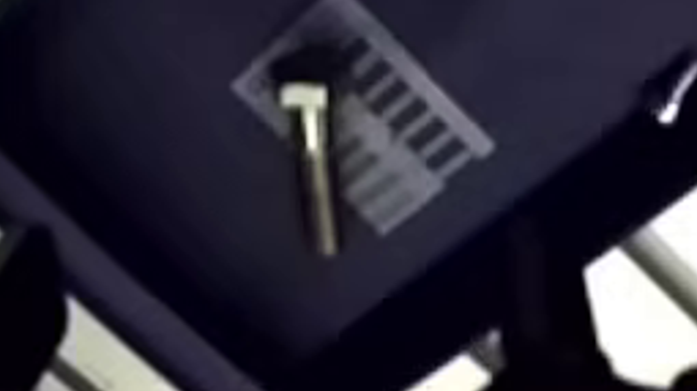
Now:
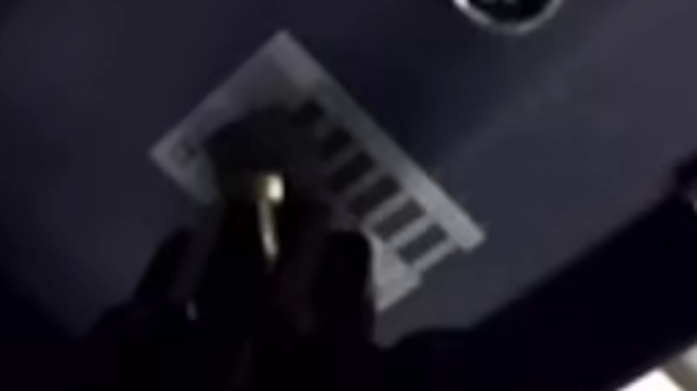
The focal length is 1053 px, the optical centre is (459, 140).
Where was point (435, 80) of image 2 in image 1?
[455, 21]
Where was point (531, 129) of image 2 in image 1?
[528, 58]
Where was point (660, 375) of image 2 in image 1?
[638, 273]
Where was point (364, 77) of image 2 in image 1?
[401, 20]
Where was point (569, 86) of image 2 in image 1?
[556, 23]
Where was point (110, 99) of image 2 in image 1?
[201, 43]
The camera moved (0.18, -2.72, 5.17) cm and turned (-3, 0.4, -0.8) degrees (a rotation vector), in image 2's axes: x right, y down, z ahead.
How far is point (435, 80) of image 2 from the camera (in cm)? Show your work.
Match in image 1: (455, 21)
Lens distortion: small
Corrected for the turn = (455, 21) rotated by (3, -0.4, 0.8) degrees = (450, -35)
Shift in y = -35 − 80 = -115 px
Pixels from centre = -35 − 140 = -175 px
Depth = (focal length × move down − pixels from centre × move ahead) ÷ shift = (1053 × (-2.72) − (-175) × 5.17) ÷ (-115) = (-2864.16 − (-904.75)) ÷ (-115) = -1959.41 ÷ (-115) = 17.0 cm
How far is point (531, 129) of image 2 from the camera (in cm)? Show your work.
Match in image 1: (528, 58)
Lens distortion: small
Corrected for the turn = (528, 58) rotated by (3, -0.4, 0.8) degrees = (523, 3)
Shift in y = 3 − 129 = -126 px
Pixels from centre = 3 − 140 = -137 px
Depth = (focal length × move down − pixels from centre × move ahead) ÷ shift = (1053 × (-2.72) − (-137) × 5.17) ÷ (-126) = (-2864.16 − (-708.29)) ÷ (-126) = -2155.87 ÷ (-126) = 17.1 cm
